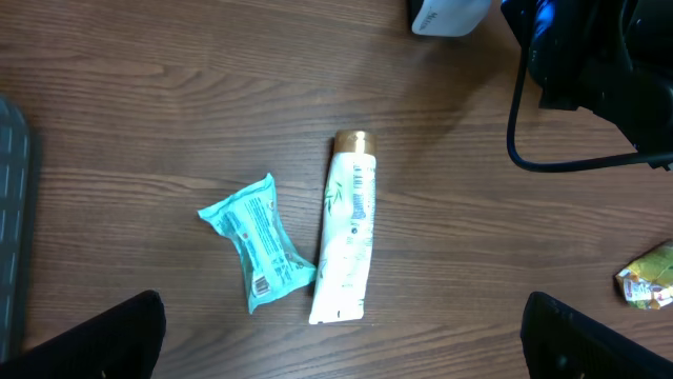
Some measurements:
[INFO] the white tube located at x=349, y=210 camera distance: 36.5 centimeters
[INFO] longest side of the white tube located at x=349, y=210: 20.7 centimeters
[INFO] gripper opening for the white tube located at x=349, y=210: 5.5 centimeters
